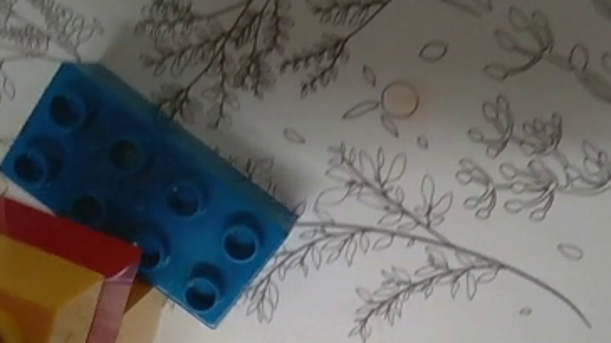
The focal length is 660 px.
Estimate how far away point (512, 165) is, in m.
0.165
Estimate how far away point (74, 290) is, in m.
0.115
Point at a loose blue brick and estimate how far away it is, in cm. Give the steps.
Location: (148, 190)
Endpoints: (36, 106), (256, 275)
Span in pixels = sqrt((256 - 36)^2 + (275 - 106)^2) = 277 px
True span: about 6.2 cm
Depth = focal length * true span / span in pixels = 660 * 6.2 / 277 = 14.8 cm
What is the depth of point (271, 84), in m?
0.162
